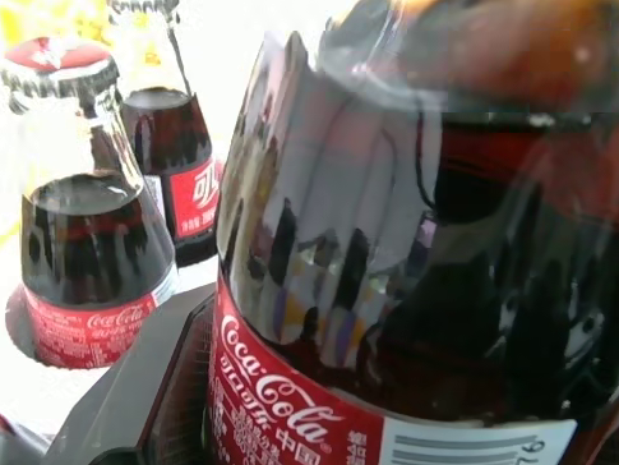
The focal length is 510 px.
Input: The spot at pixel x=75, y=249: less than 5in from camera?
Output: No
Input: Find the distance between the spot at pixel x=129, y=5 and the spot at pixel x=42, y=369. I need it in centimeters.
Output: 13.8cm
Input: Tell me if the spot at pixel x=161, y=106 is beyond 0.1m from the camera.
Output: Yes
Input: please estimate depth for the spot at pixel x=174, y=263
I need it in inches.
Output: 7.4in
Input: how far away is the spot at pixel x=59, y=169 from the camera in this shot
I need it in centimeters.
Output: 14.7cm
